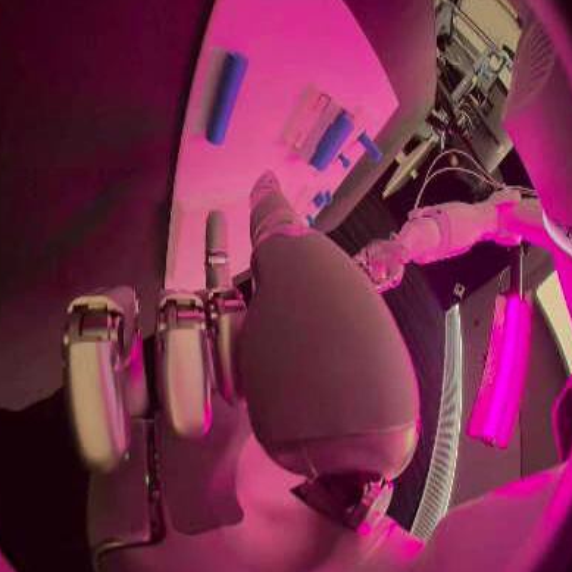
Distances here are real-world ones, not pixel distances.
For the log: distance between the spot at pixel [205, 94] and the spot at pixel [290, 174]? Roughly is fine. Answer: They're about 16 centimetres apart.
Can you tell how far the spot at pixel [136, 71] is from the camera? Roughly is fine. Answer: 6 centimetres or so.
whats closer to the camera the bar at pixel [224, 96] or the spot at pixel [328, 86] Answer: The bar at pixel [224, 96] is nearer.
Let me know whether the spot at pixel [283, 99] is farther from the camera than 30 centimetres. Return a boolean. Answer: false
